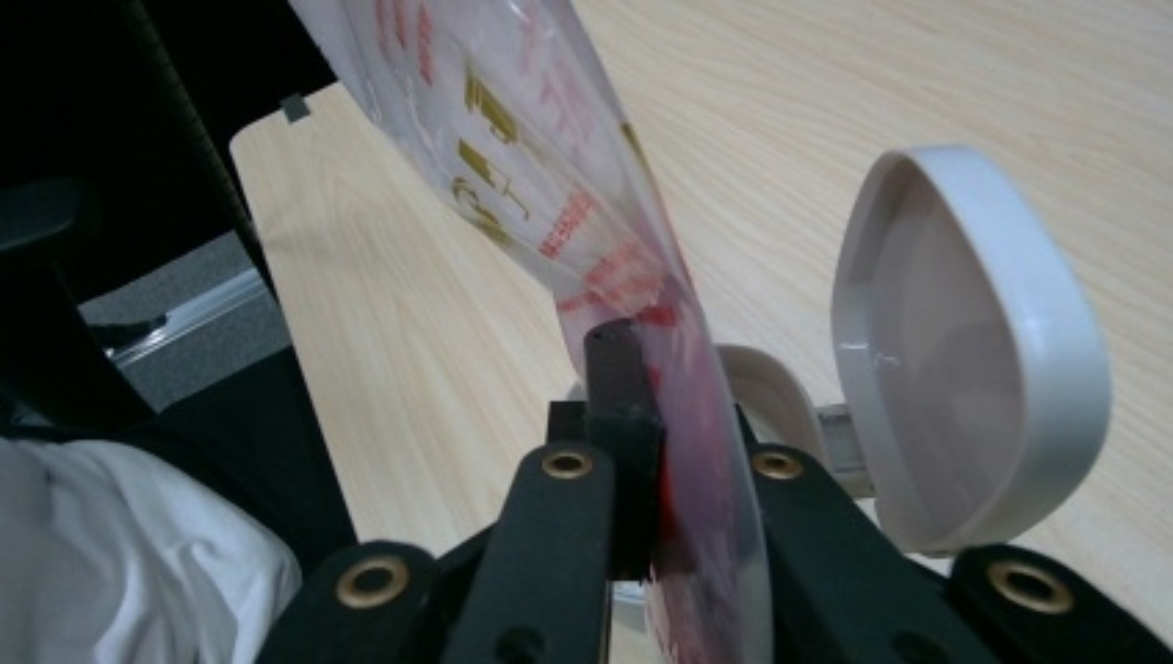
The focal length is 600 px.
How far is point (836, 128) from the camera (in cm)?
38.4
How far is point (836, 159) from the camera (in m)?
0.369
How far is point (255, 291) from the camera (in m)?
1.343
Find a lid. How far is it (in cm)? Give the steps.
Pixel: (972, 355)
Edge pixels: (912, 150), (1020, 533)
Size in pixels = √((1020 − 912)² + (533 − 150)²) = 398 px
Actual size ≈ 7.1 cm
Distance from the camera = focal length × actual size / size in pixels = 600 × 7.1 / 398 = 10.7 cm
